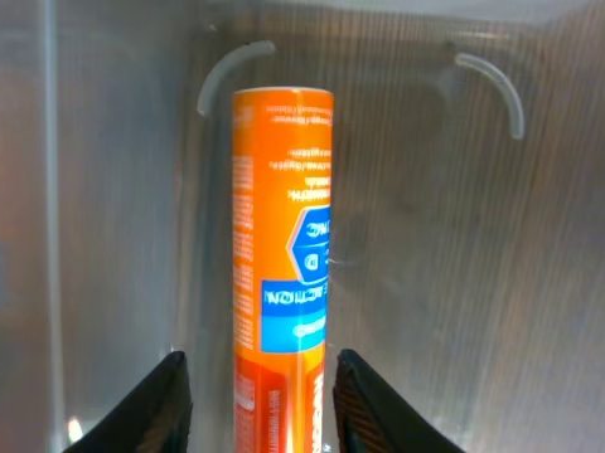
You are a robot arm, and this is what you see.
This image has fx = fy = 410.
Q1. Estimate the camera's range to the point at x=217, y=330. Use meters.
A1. About 0.156m.

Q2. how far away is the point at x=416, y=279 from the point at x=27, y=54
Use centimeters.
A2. I'd say 15.9cm.

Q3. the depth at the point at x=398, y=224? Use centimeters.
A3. The point at x=398, y=224 sits about 14.4cm away.

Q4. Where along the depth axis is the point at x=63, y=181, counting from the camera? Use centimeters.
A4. The point at x=63, y=181 sits about 14.5cm away.

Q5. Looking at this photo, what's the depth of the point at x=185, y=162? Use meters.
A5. Around 0.142m.

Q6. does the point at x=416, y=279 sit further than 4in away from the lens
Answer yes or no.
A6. Yes.

